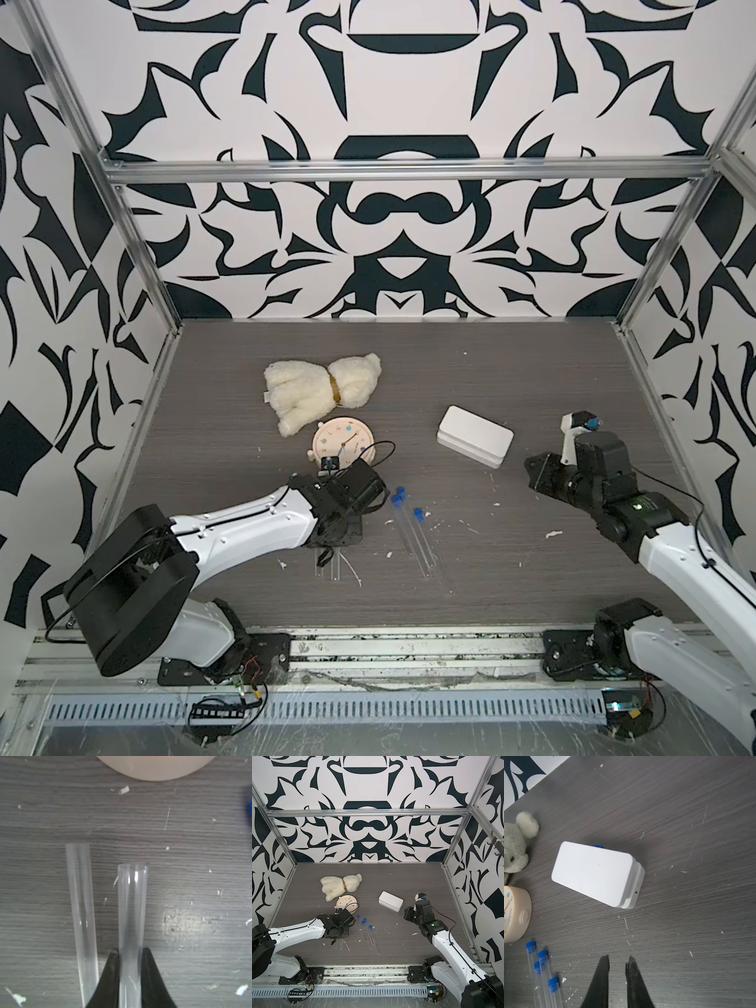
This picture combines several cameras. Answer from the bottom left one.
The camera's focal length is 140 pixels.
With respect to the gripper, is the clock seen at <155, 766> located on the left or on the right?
Right
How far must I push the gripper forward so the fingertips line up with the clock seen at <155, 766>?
Approx. 0.049 meters
